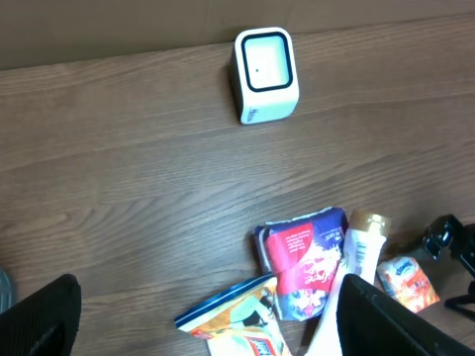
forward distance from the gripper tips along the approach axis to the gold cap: 27.1 centimeters
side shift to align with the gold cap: 20.7 centimeters right
